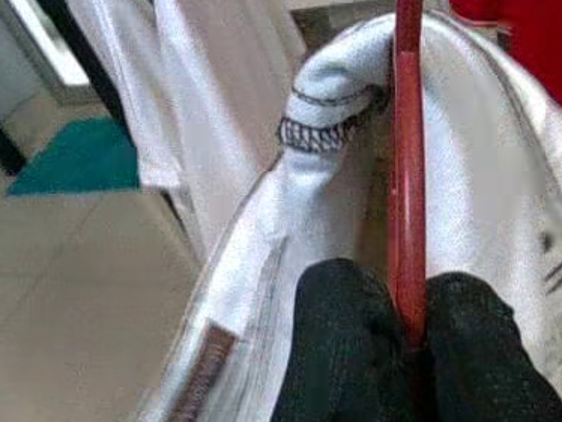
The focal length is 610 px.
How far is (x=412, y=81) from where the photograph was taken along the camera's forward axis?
0.104m

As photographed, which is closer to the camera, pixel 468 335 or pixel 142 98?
pixel 468 335

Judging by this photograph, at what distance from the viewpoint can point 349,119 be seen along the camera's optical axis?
12.9cm

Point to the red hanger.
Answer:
(410, 123)

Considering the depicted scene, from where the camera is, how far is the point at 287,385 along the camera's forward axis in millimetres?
70

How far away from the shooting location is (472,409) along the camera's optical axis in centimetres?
6.3

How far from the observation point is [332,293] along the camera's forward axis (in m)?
0.081

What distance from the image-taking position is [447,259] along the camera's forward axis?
0.123 meters

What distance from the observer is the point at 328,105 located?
0.127 m

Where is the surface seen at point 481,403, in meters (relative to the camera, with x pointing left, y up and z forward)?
(-0.021, -0.021, 0.063)

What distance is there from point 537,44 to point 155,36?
0.329 metres

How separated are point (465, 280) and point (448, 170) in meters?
0.043

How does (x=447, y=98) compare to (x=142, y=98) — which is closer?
(x=447, y=98)

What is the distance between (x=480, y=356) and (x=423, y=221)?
28 millimetres

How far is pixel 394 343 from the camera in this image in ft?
0.243

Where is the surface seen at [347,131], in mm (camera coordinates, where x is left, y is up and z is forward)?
(-14, 17, 130)

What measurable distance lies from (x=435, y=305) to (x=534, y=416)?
2.5 cm
